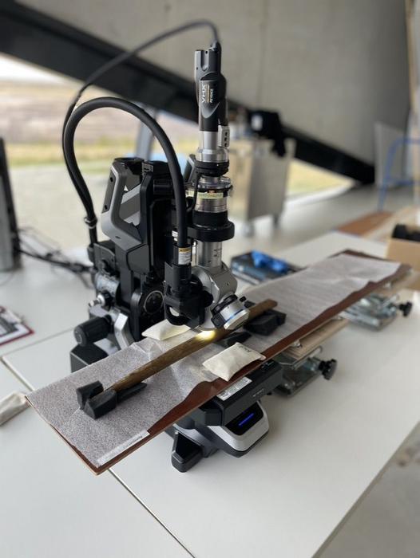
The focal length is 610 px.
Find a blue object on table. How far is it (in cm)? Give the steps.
Pixel: (269, 262)
Endpoints: (251, 254), (288, 269)
Apparent span = sqrt((288 - 251)**2 + (269 - 254)**2) = 40 px
Real span ~ 9.8 cm
Depth = focal length * real span / apparent span = 610 * 9.8 / 40 = 149.4 cm
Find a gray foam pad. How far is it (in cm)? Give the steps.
Pixel: (191, 369)
Endpoints: (60, 433), (398, 264)
Apparent span = sqrt((398 - 60)**2 + (433 - 264)**2) = 378 px
Real span ~ 57.9 cm
Depth = focal length * real span / apparent span = 610 * 57.9 / 378 = 93.4 cm
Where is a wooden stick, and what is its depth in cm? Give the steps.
Pixel: (184, 350)
Endpoints: (108, 388), (275, 302)
Apparent span = sqrt((275 - 108)**2 + (388 - 302)**2) = 188 px
Real span ~ 29.7 cm
Depth = focal length * real span / apparent span = 610 * 29.7 / 188 = 96.4 cm
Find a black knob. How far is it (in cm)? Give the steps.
Pixel: (92, 331)
Endpoints: (75, 338), (111, 322)
Apparent span = sqrt((111 - 75)**2 + (338 - 322)**2) = 39 px
Real span ~ 6.7 cm
Depth = focal length * real span / apparent span = 610 * 6.7 / 39 = 104.8 cm
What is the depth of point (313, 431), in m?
1.000
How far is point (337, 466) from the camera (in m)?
0.935
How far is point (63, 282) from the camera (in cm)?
147.8
